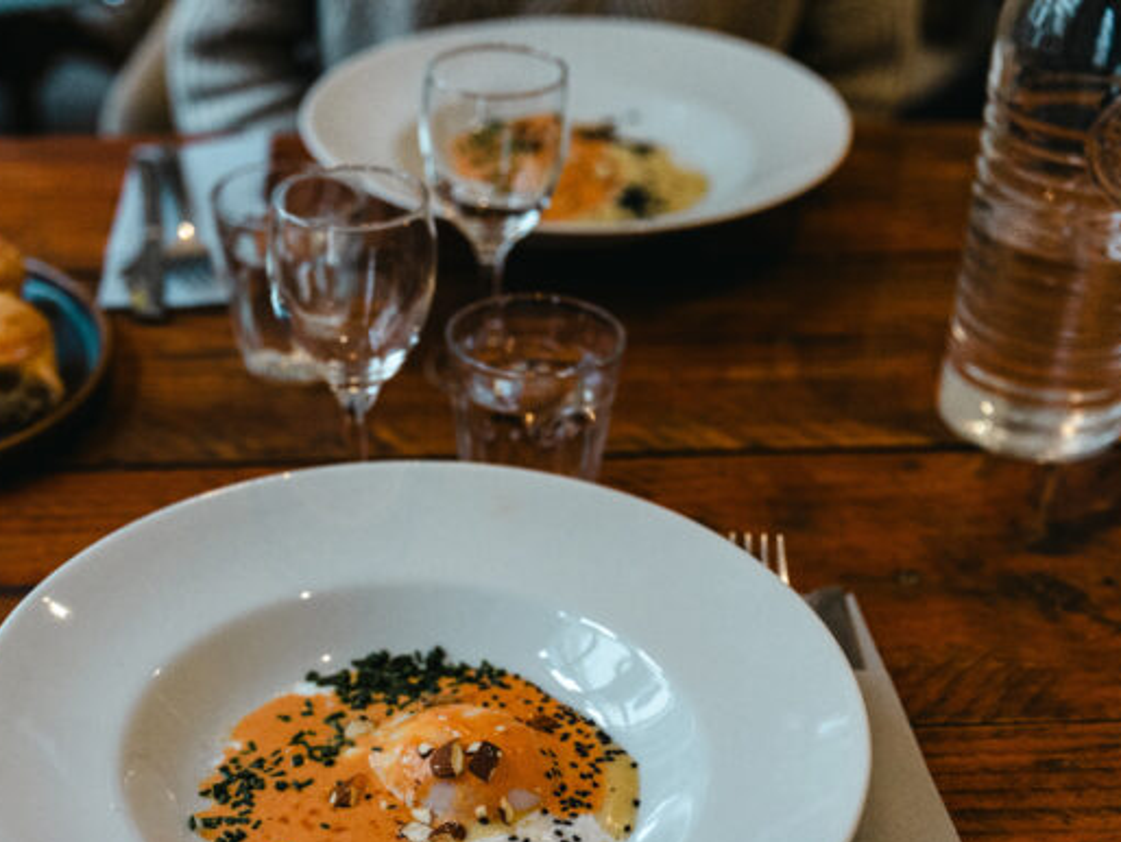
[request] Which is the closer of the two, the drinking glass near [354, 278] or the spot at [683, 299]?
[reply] The drinking glass near [354, 278]
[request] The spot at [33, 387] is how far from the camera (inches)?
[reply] Approximately 35.4 inches
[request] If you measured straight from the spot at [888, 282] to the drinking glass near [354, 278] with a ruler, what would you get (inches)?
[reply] Approximately 12.3 inches
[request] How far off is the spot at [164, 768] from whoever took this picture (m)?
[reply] Approximately 0.732 metres
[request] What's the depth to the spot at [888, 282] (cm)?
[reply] Approximately 101.6 centimetres
